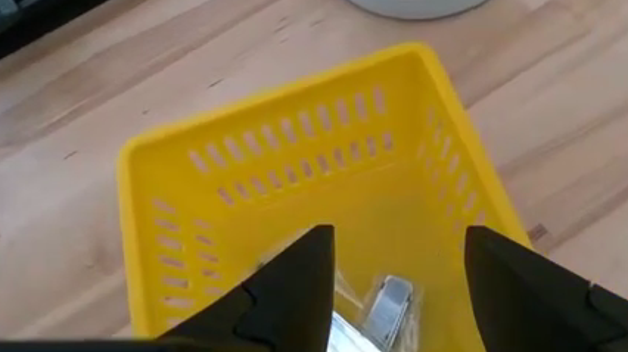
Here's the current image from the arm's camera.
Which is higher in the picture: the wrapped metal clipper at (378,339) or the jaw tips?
In the picture, the jaw tips appear higher than the wrapped metal clipper at (378,339).
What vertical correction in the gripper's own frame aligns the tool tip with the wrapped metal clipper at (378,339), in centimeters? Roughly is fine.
For the arm to point straight at the wrapped metal clipper at (378,339), its up/down shift in gripper coordinates is 6 centimeters down.
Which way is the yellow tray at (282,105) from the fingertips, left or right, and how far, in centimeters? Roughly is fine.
The side-to-side move that centers the gripper on the yellow tray at (282,105) is 4 centimeters left.
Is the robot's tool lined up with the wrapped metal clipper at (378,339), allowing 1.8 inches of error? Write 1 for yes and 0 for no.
0
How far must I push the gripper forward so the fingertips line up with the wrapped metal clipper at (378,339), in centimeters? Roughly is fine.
Moving straight along its axis, the tool tip reaches the level of the wrapped metal clipper at (378,339) after 4 centimeters.
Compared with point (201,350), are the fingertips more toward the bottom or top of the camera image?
The fingertips are closer to the top edge than point (201,350).
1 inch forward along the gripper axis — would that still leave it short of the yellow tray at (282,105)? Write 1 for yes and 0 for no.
1
